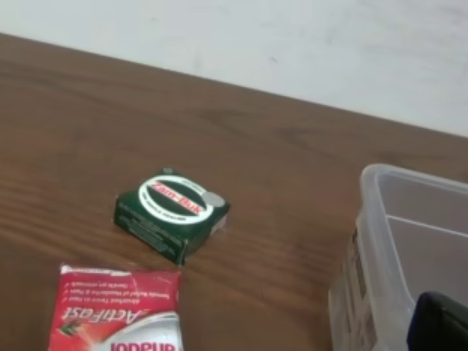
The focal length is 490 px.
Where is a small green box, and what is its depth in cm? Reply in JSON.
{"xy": [171, 213], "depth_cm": 34.2}
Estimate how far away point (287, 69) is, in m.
0.597
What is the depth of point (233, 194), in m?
0.421
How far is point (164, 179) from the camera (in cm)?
37.4
